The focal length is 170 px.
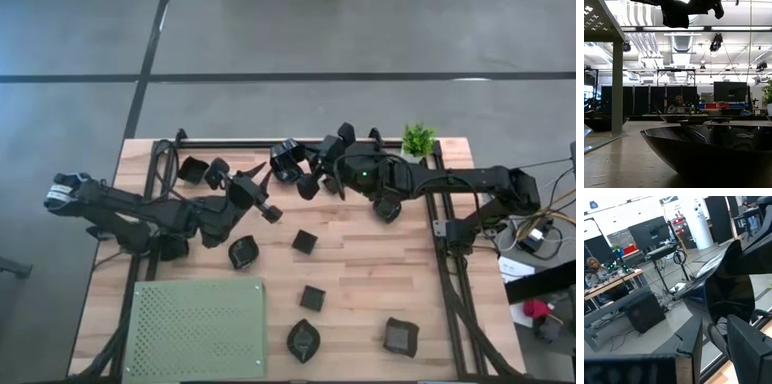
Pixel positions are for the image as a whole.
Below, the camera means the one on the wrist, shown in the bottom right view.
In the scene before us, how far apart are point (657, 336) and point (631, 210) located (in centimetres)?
350.9

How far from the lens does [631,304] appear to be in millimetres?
2682

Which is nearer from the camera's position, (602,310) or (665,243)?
(602,310)

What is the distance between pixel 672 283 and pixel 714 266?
12.133ft

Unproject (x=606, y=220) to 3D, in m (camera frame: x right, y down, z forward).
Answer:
(-1.703, -1.675, 4.346)

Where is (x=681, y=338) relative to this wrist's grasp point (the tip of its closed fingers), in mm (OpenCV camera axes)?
(-23, 0, -35)

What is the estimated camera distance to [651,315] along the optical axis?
9.176 feet

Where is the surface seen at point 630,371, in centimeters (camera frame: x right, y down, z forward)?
(-1.0, 1.8, 3.8)

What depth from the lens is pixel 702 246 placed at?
553.6 centimetres

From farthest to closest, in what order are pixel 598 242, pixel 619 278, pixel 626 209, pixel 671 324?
pixel 626 209, pixel 598 242, pixel 619 278, pixel 671 324

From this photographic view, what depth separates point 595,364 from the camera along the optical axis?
0.124 ft

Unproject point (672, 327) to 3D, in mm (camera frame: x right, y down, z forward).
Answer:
(-74, 564, 2581)

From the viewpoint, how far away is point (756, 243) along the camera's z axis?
0.16 m

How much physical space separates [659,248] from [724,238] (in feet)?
8.67

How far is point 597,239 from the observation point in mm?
3943

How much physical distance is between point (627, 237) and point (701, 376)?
14.013 feet

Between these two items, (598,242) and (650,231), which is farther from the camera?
(598,242)

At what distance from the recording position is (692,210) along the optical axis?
510.9 centimetres

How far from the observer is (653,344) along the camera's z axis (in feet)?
7.84

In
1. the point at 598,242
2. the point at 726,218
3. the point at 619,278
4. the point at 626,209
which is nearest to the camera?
the point at 619,278

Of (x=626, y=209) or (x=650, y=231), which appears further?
(x=626, y=209)

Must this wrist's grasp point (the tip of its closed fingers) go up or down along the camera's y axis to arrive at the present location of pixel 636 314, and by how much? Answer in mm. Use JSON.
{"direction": "down", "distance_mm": 354}

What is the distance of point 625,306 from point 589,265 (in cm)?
107.6

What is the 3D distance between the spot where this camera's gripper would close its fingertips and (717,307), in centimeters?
3.6

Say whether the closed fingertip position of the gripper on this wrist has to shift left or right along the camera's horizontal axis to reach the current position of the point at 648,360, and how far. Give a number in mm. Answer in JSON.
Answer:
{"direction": "left", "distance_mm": 31}

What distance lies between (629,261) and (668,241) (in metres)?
1.02

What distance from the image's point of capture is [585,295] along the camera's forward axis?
269.8 cm
